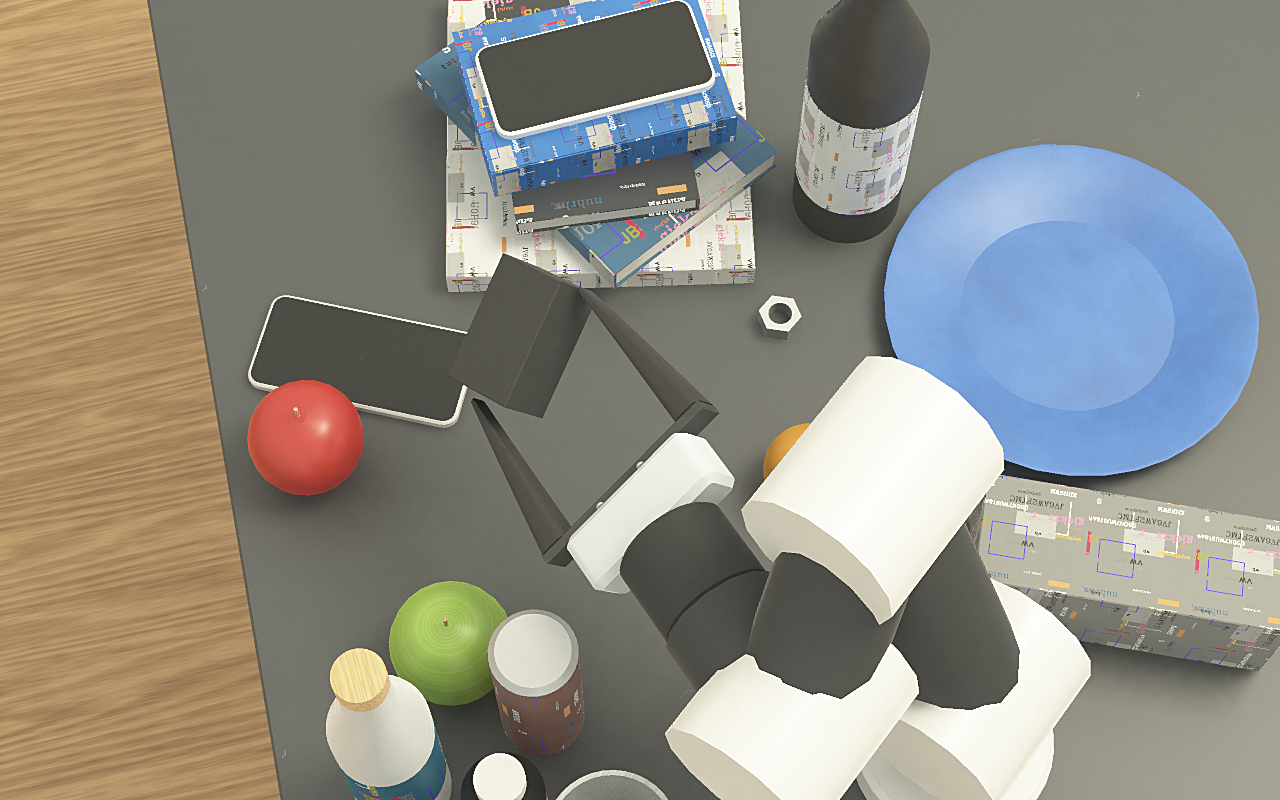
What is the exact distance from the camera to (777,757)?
42.55 inches

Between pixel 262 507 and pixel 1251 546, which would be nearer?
pixel 1251 546

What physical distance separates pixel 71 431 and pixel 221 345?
0.721m

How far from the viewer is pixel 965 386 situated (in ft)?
4.717

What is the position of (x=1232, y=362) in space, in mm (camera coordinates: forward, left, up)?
(1439, -401, 25)

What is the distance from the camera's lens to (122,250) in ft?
7.260

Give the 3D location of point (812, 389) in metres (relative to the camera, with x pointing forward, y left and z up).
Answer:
(1.449, -0.118, 0.007)

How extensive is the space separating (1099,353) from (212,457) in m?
0.995

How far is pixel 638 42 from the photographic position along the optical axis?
1.451 m

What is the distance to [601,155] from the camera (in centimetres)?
143.4

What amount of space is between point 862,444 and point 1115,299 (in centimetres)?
47.8

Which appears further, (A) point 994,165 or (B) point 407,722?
(A) point 994,165

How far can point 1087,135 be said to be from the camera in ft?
5.030

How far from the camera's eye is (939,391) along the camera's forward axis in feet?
3.508

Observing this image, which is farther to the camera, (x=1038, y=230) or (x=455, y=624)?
(x=1038, y=230)

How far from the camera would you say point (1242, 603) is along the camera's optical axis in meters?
1.302

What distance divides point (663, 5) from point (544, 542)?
432 mm
